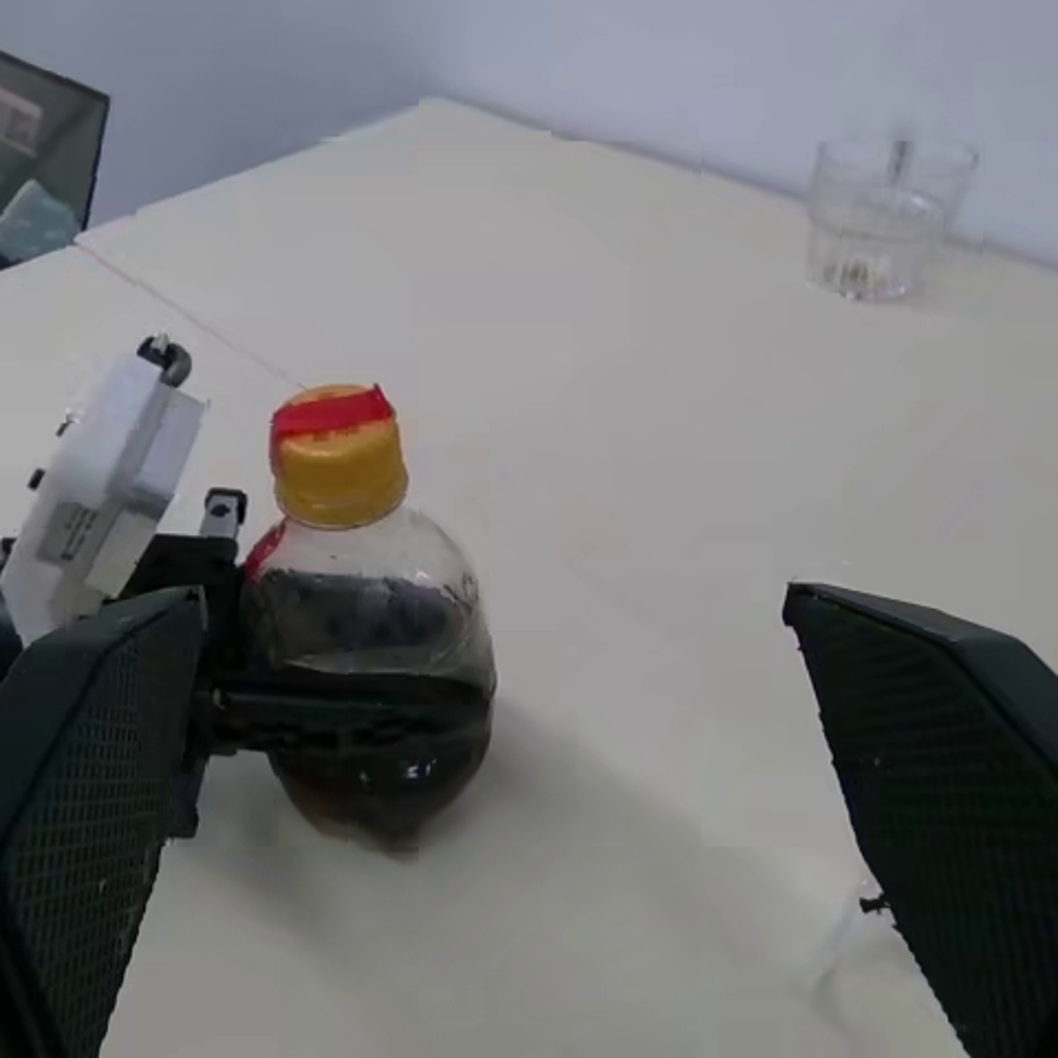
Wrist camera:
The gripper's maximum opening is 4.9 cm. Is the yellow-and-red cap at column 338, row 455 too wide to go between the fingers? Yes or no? no
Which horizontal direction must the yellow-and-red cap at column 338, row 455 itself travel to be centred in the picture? right
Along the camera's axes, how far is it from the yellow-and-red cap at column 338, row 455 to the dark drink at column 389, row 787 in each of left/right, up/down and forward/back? 1.1 cm right, 8.8 cm down and 4.5 cm forward
